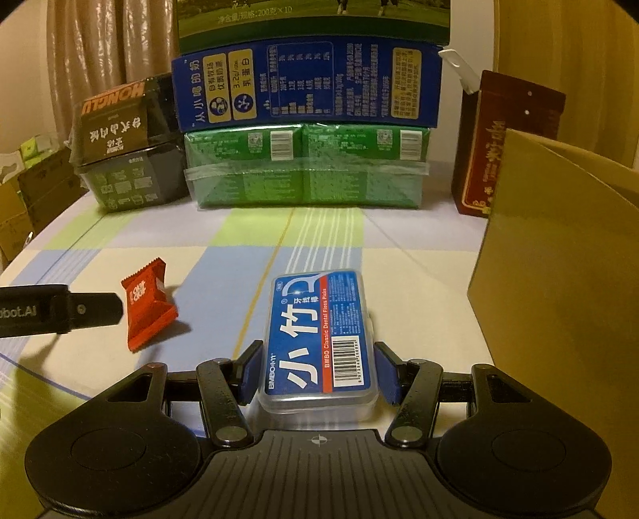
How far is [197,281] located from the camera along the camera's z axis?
236 millimetres

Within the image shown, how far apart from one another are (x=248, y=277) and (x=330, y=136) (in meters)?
0.161

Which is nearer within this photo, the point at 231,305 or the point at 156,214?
the point at 231,305

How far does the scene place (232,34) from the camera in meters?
0.213

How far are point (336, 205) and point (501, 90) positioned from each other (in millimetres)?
223

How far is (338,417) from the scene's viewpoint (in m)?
0.119

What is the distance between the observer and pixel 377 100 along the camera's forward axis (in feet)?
0.830

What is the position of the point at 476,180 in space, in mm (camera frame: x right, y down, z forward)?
(173, -104, 283)

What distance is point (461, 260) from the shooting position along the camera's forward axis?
0.814 ft

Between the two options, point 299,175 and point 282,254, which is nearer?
point 282,254

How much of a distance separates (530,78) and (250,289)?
0.581 m

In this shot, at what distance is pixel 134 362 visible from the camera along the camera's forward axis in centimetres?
17.1

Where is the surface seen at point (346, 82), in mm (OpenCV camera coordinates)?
(27, -186, 244)

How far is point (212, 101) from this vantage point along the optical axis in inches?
10.30

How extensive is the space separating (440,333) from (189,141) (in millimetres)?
308

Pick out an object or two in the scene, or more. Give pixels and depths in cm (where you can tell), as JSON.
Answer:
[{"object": "blue milk carton", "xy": [307, 85], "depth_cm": 24.9}, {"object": "dark red box", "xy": [497, 147]}, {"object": "green shrink-wrapped pack", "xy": [307, 167], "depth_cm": 29.5}, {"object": "tan cardboard box", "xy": [559, 259], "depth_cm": 10.1}, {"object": "clear floss pick box", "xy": [319, 339]}, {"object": "checked tablecloth", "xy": [239, 236], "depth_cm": 28.8}]

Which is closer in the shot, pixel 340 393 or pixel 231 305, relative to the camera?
pixel 340 393

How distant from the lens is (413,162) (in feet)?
0.930
